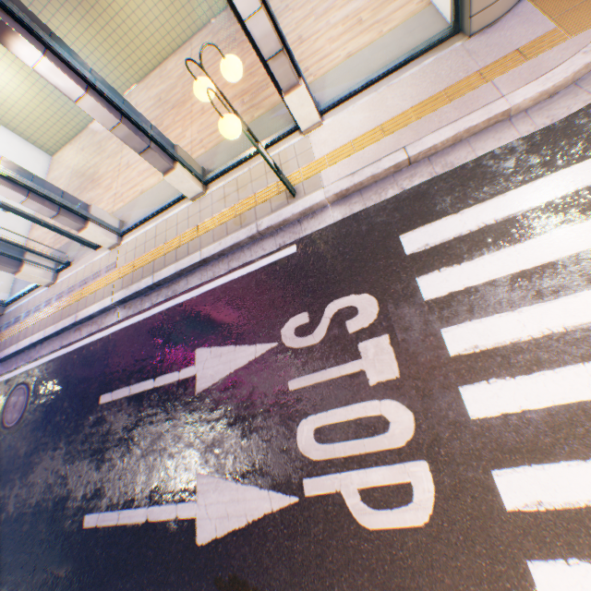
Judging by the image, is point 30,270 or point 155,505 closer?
point 155,505

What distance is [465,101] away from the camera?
14.2 ft

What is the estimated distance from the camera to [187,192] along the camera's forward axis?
652 centimetres

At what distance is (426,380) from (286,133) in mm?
5165

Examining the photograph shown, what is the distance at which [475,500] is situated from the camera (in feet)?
9.82

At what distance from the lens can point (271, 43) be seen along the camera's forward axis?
4.39m

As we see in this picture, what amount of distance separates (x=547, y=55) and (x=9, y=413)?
13282 millimetres

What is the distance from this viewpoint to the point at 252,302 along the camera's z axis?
523cm

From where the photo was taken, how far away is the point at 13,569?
580 centimetres

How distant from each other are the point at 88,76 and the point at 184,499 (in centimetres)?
674

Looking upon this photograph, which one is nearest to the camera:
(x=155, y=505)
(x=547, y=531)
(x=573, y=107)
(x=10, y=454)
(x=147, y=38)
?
(x=547, y=531)

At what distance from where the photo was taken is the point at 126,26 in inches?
375

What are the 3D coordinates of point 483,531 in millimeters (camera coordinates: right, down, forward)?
(1839, 2310, 2893)

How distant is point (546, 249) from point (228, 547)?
5508 mm

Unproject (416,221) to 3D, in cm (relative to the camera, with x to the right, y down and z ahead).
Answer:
(175, -108, 430)

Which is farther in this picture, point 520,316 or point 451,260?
point 451,260

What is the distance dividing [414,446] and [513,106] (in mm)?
4607

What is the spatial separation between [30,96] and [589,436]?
676 inches

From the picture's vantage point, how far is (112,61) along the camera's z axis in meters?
10.3

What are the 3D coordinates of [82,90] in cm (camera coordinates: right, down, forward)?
(-327, -315, 454)

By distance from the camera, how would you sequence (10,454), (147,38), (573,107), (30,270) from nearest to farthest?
(573,107) → (10,454) → (30,270) → (147,38)

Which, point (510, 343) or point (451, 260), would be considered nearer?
point (510, 343)

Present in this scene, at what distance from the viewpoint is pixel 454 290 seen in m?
3.75
